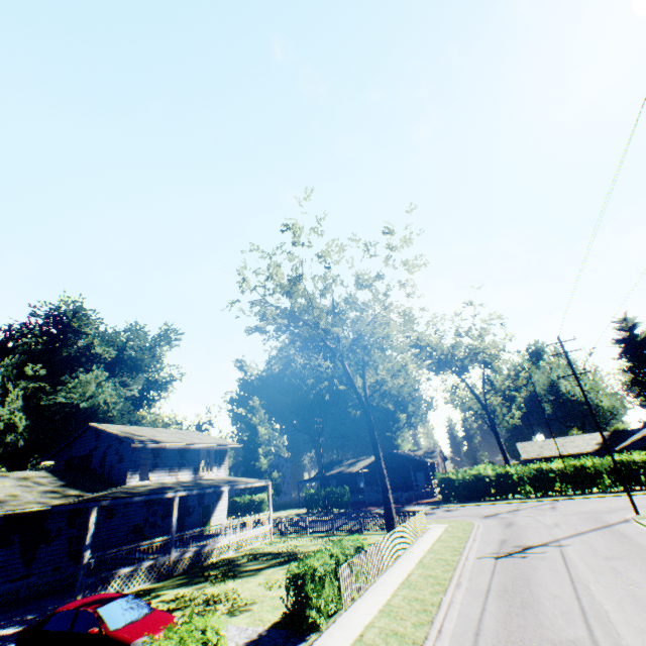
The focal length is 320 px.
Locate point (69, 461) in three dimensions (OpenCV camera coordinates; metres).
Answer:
(-21.12, 11.55, 26.88)

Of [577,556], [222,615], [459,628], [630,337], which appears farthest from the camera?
[630,337]

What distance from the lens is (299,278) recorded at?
2320 cm

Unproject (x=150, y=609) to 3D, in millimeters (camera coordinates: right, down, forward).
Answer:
(-5470, 9095, 10266)

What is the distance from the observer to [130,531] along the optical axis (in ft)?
72.9

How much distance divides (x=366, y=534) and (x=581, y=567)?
15.0 metres

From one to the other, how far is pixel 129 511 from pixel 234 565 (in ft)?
28.8

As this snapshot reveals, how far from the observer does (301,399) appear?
234 feet

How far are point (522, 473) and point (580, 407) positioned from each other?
57.1 metres

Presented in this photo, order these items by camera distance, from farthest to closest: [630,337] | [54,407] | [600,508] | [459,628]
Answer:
[630,337] → [54,407] → [600,508] → [459,628]

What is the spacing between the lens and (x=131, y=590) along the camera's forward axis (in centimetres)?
1689

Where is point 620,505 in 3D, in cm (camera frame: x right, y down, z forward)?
(2215, 1357, 2406)

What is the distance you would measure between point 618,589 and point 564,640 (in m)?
4.32

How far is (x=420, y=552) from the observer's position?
17.3 metres

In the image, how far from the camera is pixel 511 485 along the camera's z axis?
34938mm

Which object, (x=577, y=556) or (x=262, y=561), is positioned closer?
(x=577, y=556)

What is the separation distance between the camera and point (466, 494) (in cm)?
3644

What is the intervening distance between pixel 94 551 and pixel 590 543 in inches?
1095

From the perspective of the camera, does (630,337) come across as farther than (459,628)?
Yes

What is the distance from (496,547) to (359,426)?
5851 centimetres

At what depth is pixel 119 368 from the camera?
146 ft

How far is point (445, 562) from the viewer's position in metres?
15.1
